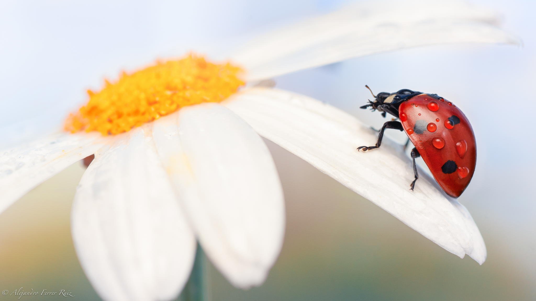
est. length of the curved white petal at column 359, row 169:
0.6 inches
